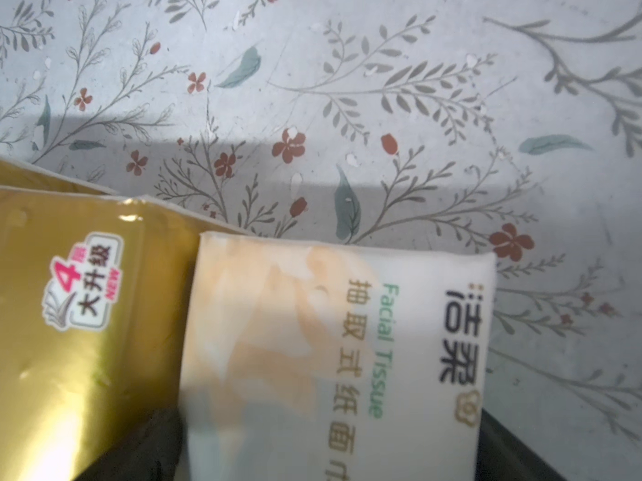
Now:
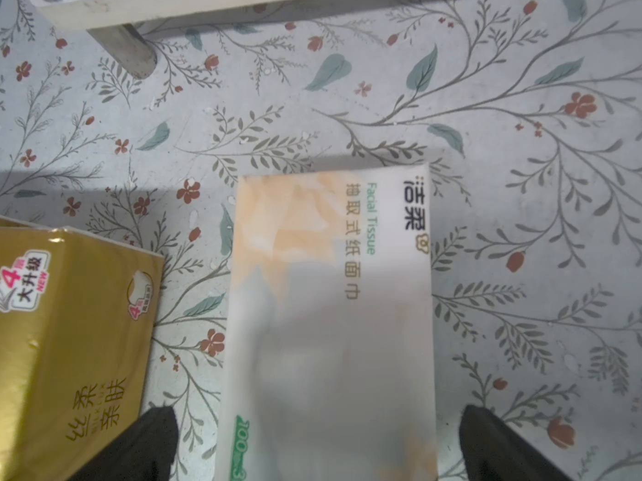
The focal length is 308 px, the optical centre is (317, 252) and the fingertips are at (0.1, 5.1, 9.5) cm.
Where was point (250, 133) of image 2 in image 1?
[380, 60]
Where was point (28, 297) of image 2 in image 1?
[93, 309]
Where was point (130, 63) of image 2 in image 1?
out of view
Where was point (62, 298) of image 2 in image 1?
[141, 311]
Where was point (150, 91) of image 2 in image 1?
[233, 4]
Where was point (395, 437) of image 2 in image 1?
out of view
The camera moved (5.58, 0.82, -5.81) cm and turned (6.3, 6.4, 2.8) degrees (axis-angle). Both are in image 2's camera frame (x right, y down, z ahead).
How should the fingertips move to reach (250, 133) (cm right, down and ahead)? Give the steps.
In image 1: (380, 60)
Lens distortion: small
Corrected for the turn = (380, 60) rotated by (-6.3, -6.4, -2.8) degrees = (334, 105)
Parallax in x = 334 - 250 = 84 px
Pixels from centre = 334 - 317 = 17 px
Depth = (focal length * move right - pixels from centre * move ahead) / parallax = (308 * 5.58 - 17 * (-5.81)) / 84 = (1718.64 - (-98.77)) / 84 = 1817.41 / 84 = 21.6 cm
Right of the camera ~ -4.7 cm
Down from the camera ~ -7.8 cm
Offset = (right, down, depth) - fingertips = (-4.7, -7.8, 21.6) - (0.1, 5.1, 9.5) = (-4.8, -12.9, 12.1) cm
If I closed now, would that point be between the fingertips? no
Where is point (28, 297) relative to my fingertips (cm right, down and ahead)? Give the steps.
In image 1: (93, 309)
Lens distortion: small
Corrected for the turn = (93, 309) rotated by (-6.3, -6.4, -2.8) degrees = (32, 366)
Parallax in y = 366 - 297 = 69 px
Pixels from centre = 366 - 252 = 114 px
Depth = (focal length * move down - pixels from centre * move ahead) / parallax = (308 * 0.82 - 114 * (-5.81)) / 69 = (252.56 - (-662.34)) / 69 = 914.9 / 69 = 13.3 cm
Right of the camera = (x - centre x) * depth / focal length = (28 - 317) * 13.3 / 308 = -12.5 cm
Down from the camera = (y - centre y) * depth / focal length = (297 - 252) * 13.3 / 308 = 1.9 cm
Offset = (right, down, depth) - fingertips = (-12.5, 1.9, 13.3) - (0.1, 5.1, 9.5) = (-12.6, -3.2, 3.8) cm
If I closed now, would that point be between the fingertips? no
